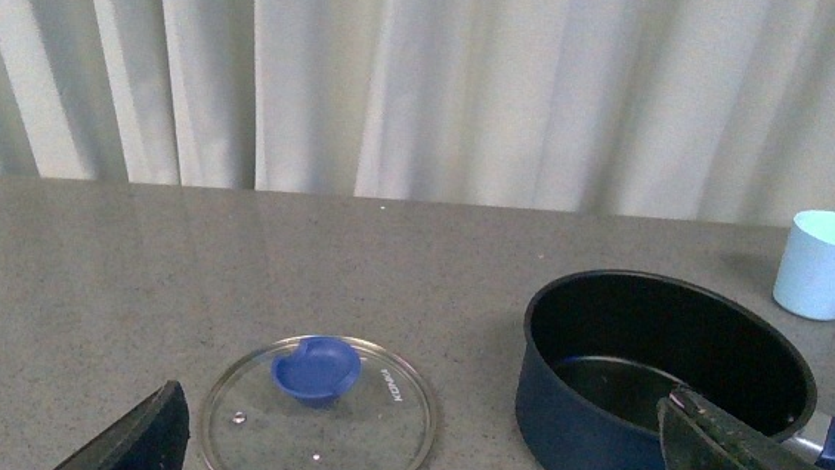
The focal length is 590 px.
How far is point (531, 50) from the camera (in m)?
0.625
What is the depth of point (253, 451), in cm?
39.7
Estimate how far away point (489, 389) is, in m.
0.455
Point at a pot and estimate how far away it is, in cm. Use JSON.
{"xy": [617, 339], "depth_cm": 46.8}
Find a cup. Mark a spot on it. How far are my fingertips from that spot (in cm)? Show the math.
Where the fingertips would meet: at (415, 406), depth ≈ 10.2 cm
Cup: at (806, 281), depth ≈ 52.8 cm
Forward = object depth - fingertip depth = 52.8 - 10.2 = 42.6 cm
Right of the fingertips ≈ 39.1 cm
Down from the fingertips ≈ -2.2 cm
Total distance = sqrt(forward^2 + right^2 + down^2) = sqrt(42.6^2 + 39.1^2 + (-2.2)^2) = 57.9 cm
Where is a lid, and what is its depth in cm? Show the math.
Pixel: (317, 424)
Edge pixels: (198, 424), (435, 424)
Size in pixels = 435 - 198 = 237 px
Actual size ≈ 16.7 cm
Distance = focal length * actual size / size in pixels = 590 * 16.7 / 237 = 41.6 cm
